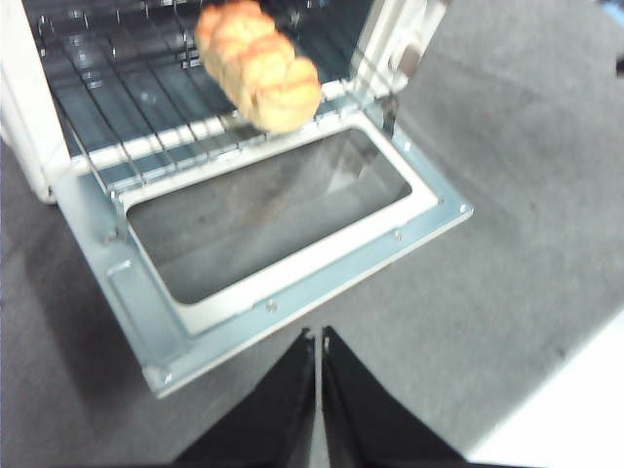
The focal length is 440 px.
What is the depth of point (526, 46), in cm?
65.8
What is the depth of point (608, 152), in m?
0.569
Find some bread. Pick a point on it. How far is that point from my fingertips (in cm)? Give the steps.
Where the fingertips would meet: at (319, 323), depth ≈ 13.3 cm
Bread: at (271, 83), depth ≈ 30.3 cm
Ahead = object depth − fingertip depth = 30.3 − 13.3 = 17.0 cm
Right of the fingertips ≈ -3.3 cm
Down from the fingertips ≈ -13.0 cm
Straight-line distance = √(ahead² + right² + down²) = √(17.0² + (-3.3)² + (-13.0)²) = 21.7 cm
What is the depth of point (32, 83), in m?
0.233
